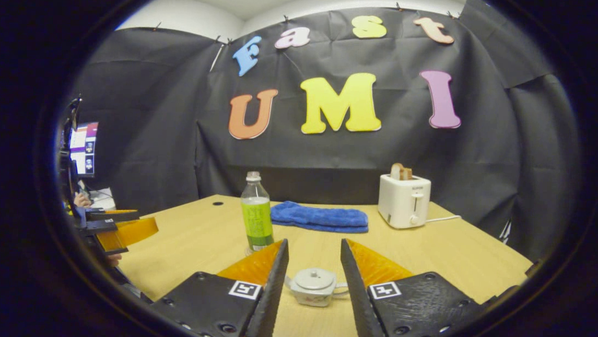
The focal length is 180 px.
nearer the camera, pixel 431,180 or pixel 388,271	pixel 388,271
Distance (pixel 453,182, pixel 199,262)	0.94 m
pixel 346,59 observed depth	0.69 m
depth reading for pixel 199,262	0.29 m
